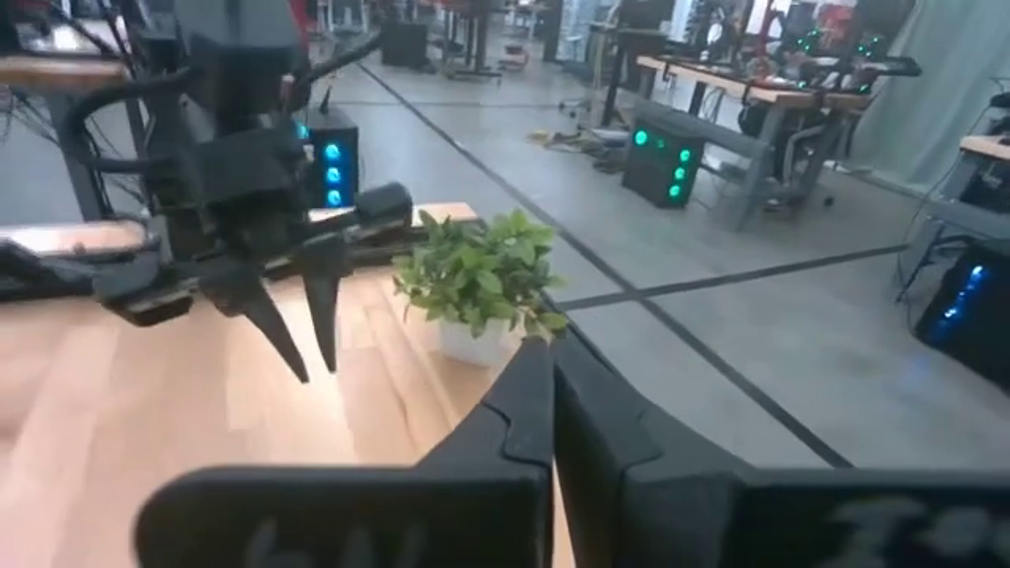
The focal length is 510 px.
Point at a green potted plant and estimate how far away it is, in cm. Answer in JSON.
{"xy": [475, 276], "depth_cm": 44.4}
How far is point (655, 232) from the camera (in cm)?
309.2
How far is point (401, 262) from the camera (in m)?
0.515
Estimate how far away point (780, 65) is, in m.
3.134
